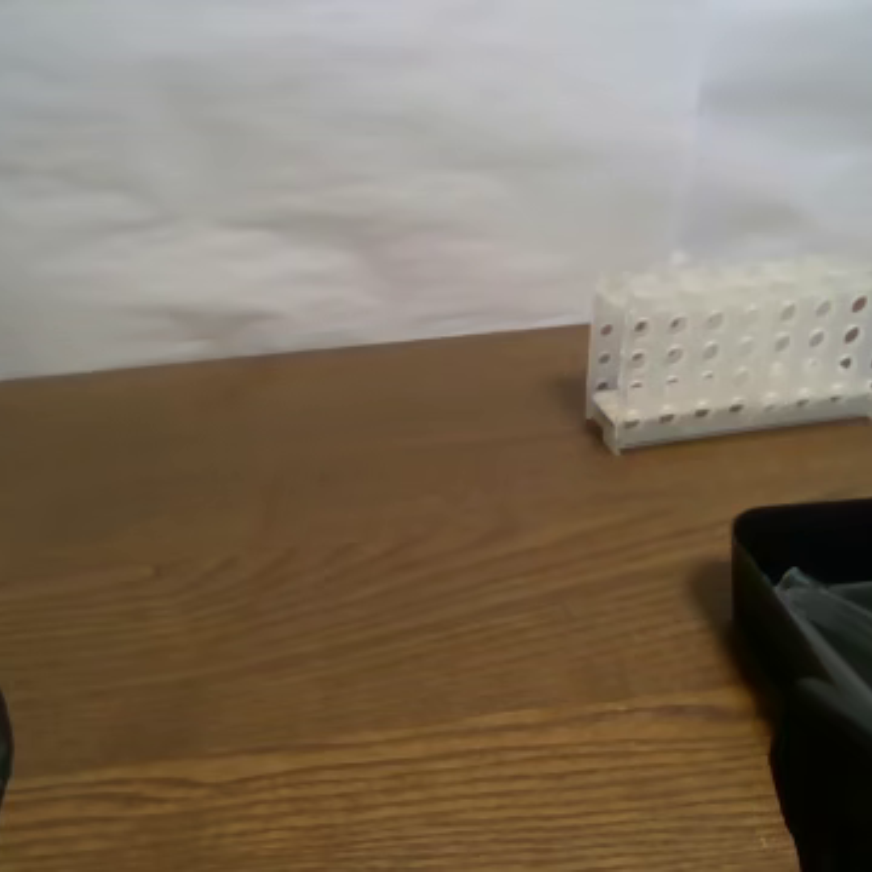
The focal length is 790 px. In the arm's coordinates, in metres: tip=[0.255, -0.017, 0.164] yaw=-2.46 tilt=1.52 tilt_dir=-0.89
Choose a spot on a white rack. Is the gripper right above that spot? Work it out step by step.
White rack: at (754, 347)
Going straight down, the gripper lands: below the picture
Gap right in the picture ≈ 0.198 m
Gap up in the picture ≈ 0.361 m
Picture right, in the arm's axes = (cos(yaw), sin(yaw)) = (cos(-2.46), sin(-2.46)) = (-0.777, -0.630)
Picture up, in the arm's axes = (-sin(yaw), cos(yaw)) = (0.630, -0.777)
Move = gap right · picture right + gap up · picture up = 0.198 · (-0.777, -0.630) + 0.361 · (0.630, -0.777) = (0.074, -0.405) m
Target = tip + move = (0.255, -0.017) + (0.074, -0.405) = (0.329, -0.422) m
Distance to move = √(0.074² + (-0.405)²) = 0.412 m
Lined up (within 0.02 m)? 0.412 ≥ 0.02, so no
